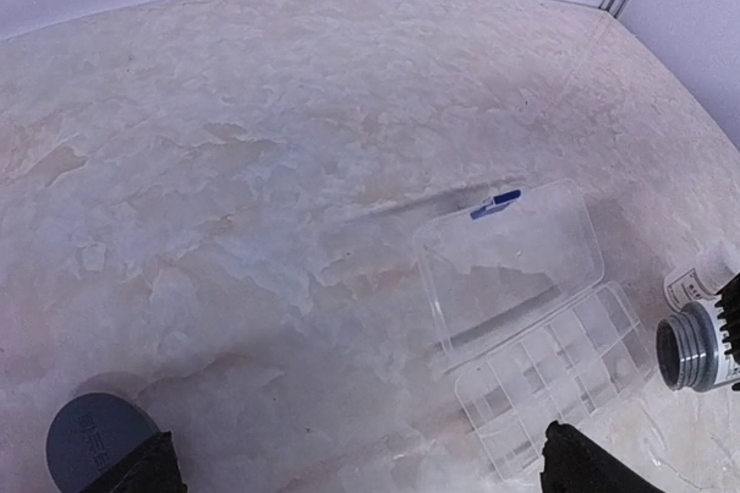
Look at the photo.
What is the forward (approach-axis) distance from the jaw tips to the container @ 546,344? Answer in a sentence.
The forward offset of the container @ 546,344 from the gripper's fingertips along the gripper's axis is 11.3 cm.
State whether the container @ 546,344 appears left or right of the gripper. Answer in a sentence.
Relative to the gripper, the container @ 546,344 is on the right.
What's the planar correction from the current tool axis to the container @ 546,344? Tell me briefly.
Go 10.6 cm to the right and 6.1 cm down.
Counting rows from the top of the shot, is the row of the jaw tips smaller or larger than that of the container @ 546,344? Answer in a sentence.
The row number is larger for the jaw tips.
